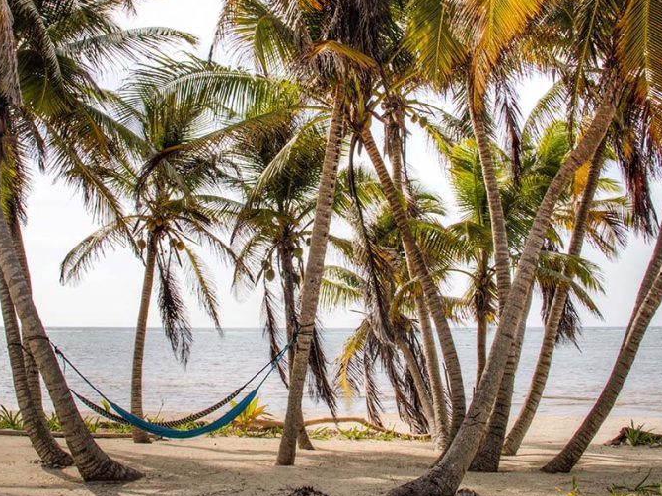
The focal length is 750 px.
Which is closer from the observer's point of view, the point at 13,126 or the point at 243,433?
the point at 13,126

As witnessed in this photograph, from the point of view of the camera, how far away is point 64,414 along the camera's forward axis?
7383 millimetres

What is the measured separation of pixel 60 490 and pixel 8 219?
154 inches

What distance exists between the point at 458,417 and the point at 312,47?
4.63 m

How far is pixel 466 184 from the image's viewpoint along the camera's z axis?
12447 millimetres

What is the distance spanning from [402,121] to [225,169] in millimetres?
4226

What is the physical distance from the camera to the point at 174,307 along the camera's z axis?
12.5 meters

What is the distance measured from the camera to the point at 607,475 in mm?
8347

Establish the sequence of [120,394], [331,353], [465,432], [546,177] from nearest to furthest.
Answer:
[465,432], [546,177], [120,394], [331,353]

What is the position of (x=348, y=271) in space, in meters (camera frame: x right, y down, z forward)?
(0.33, 0.44, 14.11)

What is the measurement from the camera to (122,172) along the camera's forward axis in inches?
506

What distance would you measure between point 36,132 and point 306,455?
5.67 m

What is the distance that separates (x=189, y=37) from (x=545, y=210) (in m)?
6.04

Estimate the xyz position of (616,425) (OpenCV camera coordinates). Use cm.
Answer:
(620, 385, 1652)

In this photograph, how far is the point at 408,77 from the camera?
28.9ft

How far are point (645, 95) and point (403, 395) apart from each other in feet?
26.8

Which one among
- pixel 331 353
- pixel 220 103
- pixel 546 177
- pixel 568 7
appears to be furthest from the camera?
pixel 331 353

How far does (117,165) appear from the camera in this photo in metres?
12.4

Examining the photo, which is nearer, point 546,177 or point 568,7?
point 568,7

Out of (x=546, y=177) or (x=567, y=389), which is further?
(x=567, y=389)

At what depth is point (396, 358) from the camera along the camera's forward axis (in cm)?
1294

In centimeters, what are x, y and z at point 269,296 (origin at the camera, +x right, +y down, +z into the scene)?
(-96, 76, 1179)

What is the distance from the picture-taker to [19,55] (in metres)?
8.87
